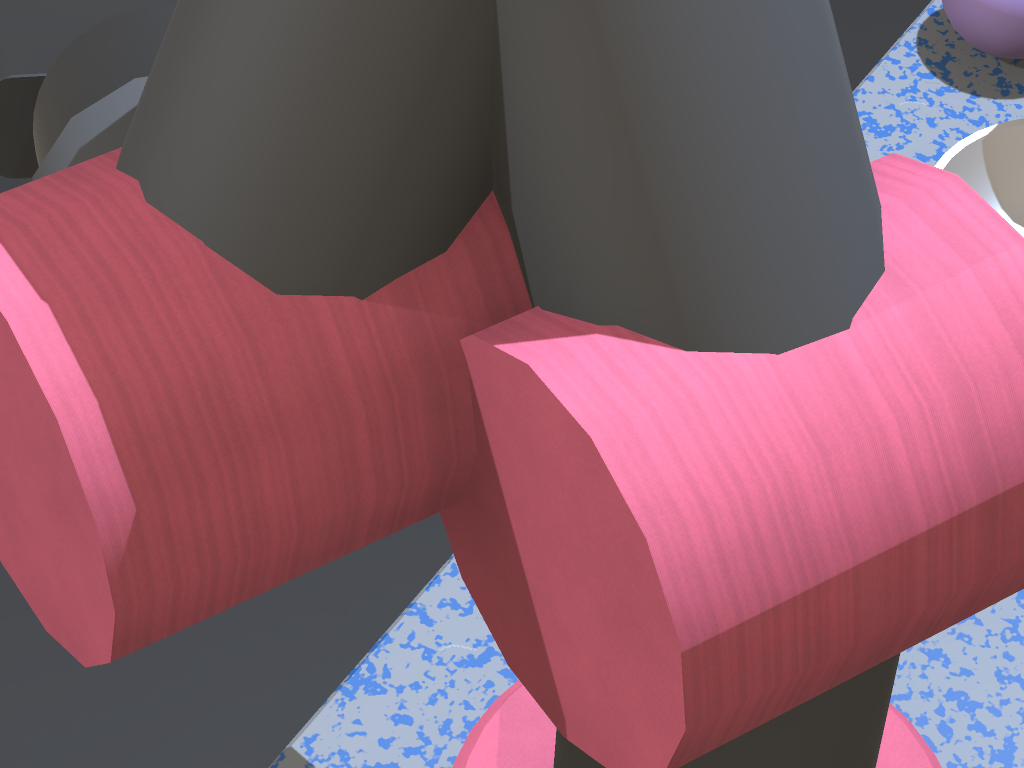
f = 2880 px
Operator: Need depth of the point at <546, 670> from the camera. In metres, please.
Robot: 0.655 m.
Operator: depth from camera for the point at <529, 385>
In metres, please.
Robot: 0.602 m.
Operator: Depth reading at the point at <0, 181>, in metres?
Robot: 2.033 m.
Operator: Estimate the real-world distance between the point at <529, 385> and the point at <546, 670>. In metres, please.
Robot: 0.084 m.
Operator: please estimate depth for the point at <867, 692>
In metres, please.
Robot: 0.670 m.
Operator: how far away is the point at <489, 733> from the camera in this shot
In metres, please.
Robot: 0.775 m.
